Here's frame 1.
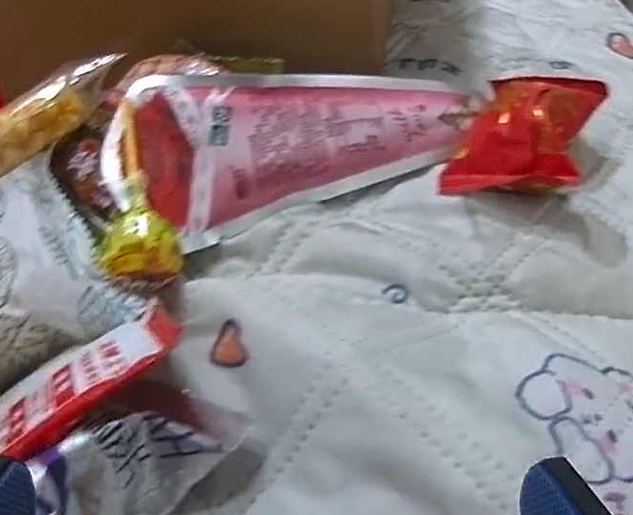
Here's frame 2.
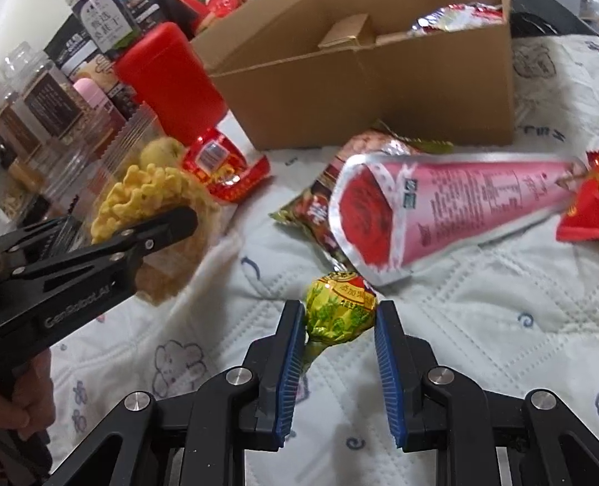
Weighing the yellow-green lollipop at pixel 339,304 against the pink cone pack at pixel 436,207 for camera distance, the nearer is the yellow-green lollipop.
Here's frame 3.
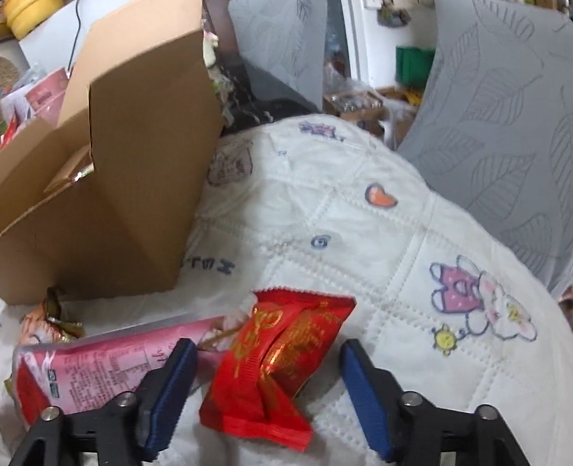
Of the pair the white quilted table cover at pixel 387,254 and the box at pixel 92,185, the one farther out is the white quilted table cover.
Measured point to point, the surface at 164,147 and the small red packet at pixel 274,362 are 141 mm apart.
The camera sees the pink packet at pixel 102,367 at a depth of 99 mm.
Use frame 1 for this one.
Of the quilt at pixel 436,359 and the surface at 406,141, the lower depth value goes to the quilt at pixel 436,359.
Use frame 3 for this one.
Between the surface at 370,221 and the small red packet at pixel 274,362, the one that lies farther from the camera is the surface at 370,221.
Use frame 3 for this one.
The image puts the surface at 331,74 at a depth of 1761 mm.
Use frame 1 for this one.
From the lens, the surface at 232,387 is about 169 mm away.
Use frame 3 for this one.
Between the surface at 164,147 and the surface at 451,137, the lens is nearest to the surface at 164,147.
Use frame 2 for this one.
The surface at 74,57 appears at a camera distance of 381 mm.
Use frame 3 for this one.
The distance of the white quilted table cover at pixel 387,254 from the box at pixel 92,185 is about 148 mm.
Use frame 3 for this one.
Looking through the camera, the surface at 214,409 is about 93 mm away.
